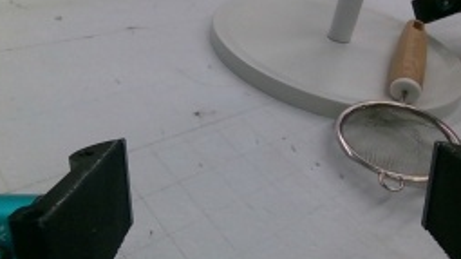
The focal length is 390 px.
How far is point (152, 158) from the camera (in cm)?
19.7
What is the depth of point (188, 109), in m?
0.24
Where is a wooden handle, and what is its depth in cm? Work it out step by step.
Position in the image: (409, 58)
Opposite edges: (393, 58), (425, 63)
Apparent size = √((425 − 393)² + (63 − 58)²) = 32 px
True size ≈ 2.2 cm
Distance = focal length × true size / apparent size = 390 × 2.2 / 32 = 26.8 cm
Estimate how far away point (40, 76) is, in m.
0.24
